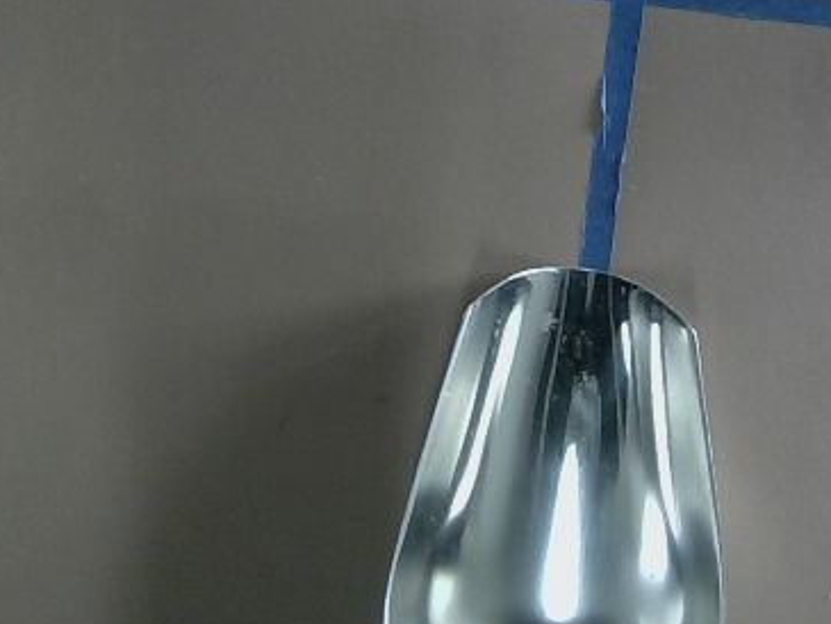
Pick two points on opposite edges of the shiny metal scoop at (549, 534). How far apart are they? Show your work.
Actual size ≈ 9.5 cm
Opposite edges: (399, 534), (718, 534)
Size in the image = 718 − 399 = 319 px
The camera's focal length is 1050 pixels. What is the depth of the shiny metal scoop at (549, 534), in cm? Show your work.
Depth = focal length × actual size ÷ size in the image = 1050 × 9.5 ÷ 319 = 31.3 cm
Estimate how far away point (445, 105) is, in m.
0.331
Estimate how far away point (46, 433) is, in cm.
33.8
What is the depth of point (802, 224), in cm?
33.4
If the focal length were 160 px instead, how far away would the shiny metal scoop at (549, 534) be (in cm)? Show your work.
Depth = focal length × actual size ÷ size in the image = 160 × 9.5 ÷ 319 = 4.8 cm
